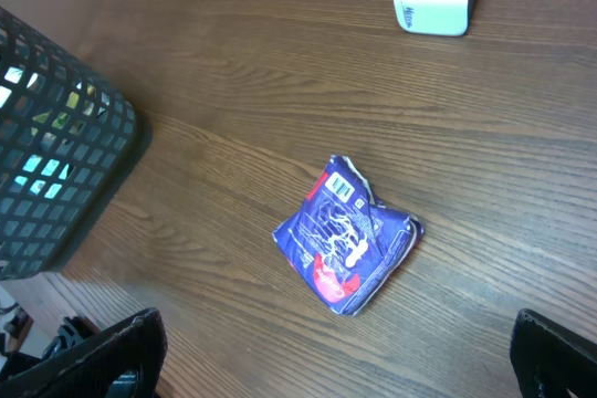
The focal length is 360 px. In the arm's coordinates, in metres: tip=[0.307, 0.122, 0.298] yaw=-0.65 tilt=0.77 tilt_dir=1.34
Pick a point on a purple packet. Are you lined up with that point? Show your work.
Purple packet: pixel (345, 241)
Spot straight below the gripper: (447, 303)
Offset right in the image ≈ -0.090 m
Offset up in the image ≈ 0.061 m
Image right, in the arm's axes = (cos(yaw), sin(yaw)) = (cos(-0.65), sin(-0.65)) = (0.796, -0.605)
Image up, in the arm's axes = (-sin(yaw), cos(yaw)) = (0.605, 0.796)
Move = offset right × image right + offset up × image up = -0.090 × (0.796, -0.605) + 0.061 × (0.605, 0.796) = (-0.035, 0.103) m
New position = tip + move = (0.307, 0.122) + (-0.035, 0.103) = (0.272, 0.225) m
Distance to move = √((-0.035)² + 0.103²) = 0.109 m
Lined up (within 0.02 m)? 0.109 ≥ 0.02, so no
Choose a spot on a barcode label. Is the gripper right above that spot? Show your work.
Barcode label: pixel (337, 186)
Spot straight below the gripper: (447, 303)
Offset right in the image ≈ -0.100 m
Offset up in the image ≈ 0.121 m
Image right, in the arm's axes = (cos(yaw), sin(yaw)) = (cos(-0.65), sin(-0.65)) = (0.796, -0.605)
Image up, in the arm's axes = (-sin(yaw), cos(yaw)) = (0.605, 0.796)
Move = offset right × image right + offset up × image up = -0.100 × (0.796, -0.605) + 0.121 × (0.605, 0.796) = (-0.006, 0.157) m
New position = tip + move = (0.307, 0.122) + (-0.006, 0.157) = (0.301, 0.279) m
Distance to move = √((-0.006)² + 0.157²) = 0.157 m
Lined up (within 0.02 m)? 0.157 ≥ 0.02, so no
